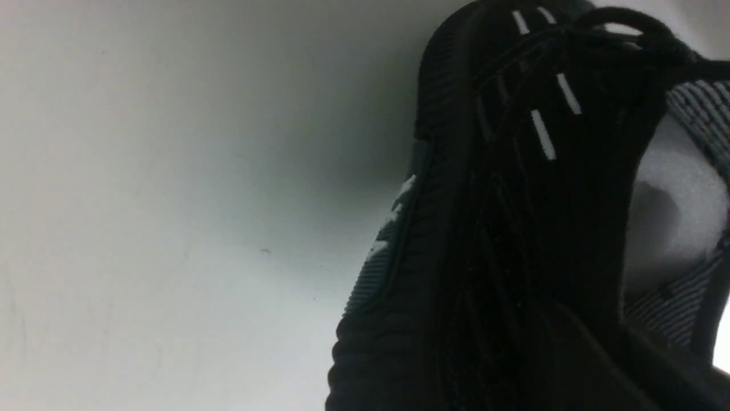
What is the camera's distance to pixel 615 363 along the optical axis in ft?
0.304

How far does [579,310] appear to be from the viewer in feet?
0.358

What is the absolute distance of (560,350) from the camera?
95 millimetres

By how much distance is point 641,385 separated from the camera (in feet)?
0.288

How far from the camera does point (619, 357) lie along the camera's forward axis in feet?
0.310

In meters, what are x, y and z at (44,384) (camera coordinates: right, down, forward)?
(-0.114, 0.061, 0.182)

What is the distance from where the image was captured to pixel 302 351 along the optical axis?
0.753 ft

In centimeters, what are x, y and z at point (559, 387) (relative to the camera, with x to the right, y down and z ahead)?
(3.2, 3.0, 8.7)

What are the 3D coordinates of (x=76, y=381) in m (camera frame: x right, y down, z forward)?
(-0.105, 0.061, 0.187)

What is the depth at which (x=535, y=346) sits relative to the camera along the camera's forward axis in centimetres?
10.6

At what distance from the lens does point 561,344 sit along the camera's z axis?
0.096m

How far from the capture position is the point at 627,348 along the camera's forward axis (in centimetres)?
9.6
